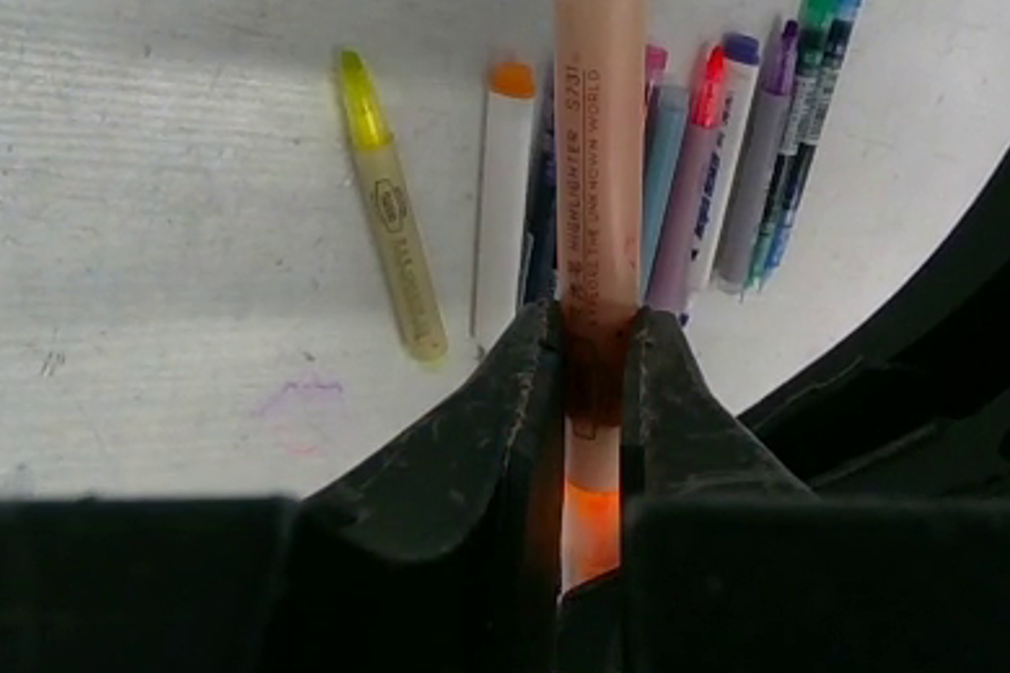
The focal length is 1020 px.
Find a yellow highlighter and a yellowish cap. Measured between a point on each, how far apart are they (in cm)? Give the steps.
Yellow highlighter: at (381, 179), depth: about 26.5 cm
Yellowish cap: at (369, 130), depth: about 25.8 cm
Gap across the image: about 1.2 cm
Depth gap = 26.5 - 25.8 = 0.7 cm
Straight-line distance = sqrt(gap across the image^2 + depth gap^2) = sqrt(1.2^2 + 0.7^2) = 1.4 cm
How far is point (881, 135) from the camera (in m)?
0.42
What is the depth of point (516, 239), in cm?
30.4
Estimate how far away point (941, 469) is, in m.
0.16
